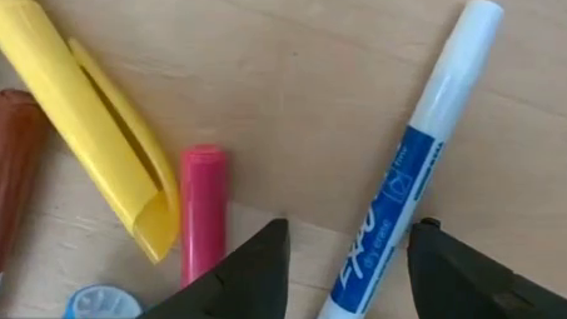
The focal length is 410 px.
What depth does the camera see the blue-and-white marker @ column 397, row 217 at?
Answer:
Estimated at 100 mm.
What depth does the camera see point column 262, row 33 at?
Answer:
Estimated at 101 mm.
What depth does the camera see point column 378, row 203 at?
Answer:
Estimated at 102 mm.
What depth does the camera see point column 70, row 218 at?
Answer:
Estimated at 113 mm.
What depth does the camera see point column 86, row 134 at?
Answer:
Estimated at 97 mm.
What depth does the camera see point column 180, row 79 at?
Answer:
Estimated at 104 mm.
